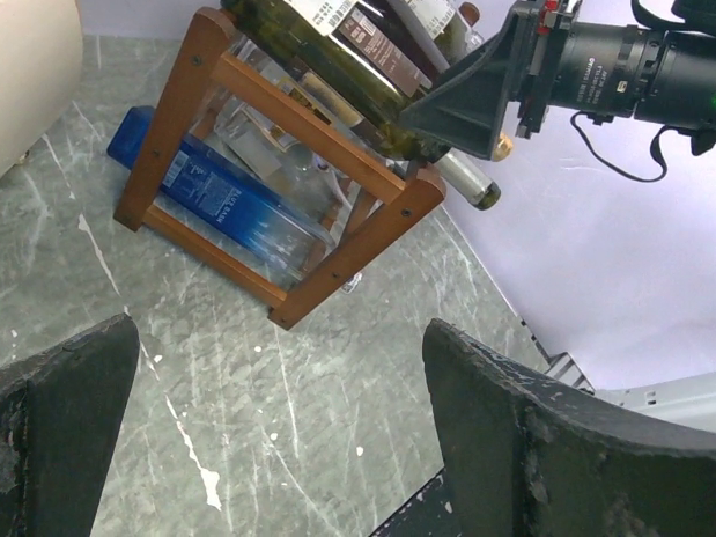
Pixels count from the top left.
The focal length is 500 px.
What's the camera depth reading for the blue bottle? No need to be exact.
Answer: 53 cm
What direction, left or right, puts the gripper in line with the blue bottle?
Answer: left
